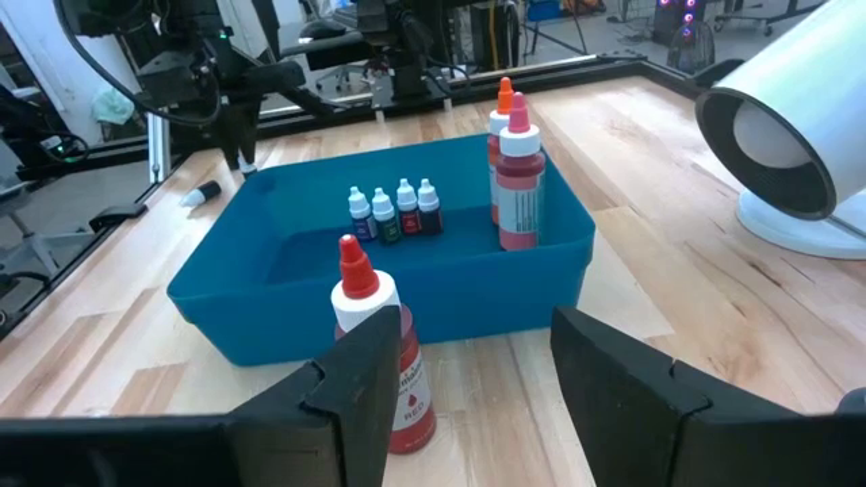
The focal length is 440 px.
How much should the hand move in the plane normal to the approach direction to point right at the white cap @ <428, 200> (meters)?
0.014 meters to the left, 0.039 meters down
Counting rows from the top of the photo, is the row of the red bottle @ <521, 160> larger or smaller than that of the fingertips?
smaller
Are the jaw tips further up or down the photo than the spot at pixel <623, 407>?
up
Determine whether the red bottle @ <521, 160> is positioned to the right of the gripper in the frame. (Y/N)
Y
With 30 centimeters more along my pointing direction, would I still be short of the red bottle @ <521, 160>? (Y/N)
N
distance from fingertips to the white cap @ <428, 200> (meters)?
0.266 meters
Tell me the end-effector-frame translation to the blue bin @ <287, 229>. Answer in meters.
0.148 meters to the left, 0.077 meters down, 0.303 meters forward
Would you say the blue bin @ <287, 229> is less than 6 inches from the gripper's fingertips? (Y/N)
N
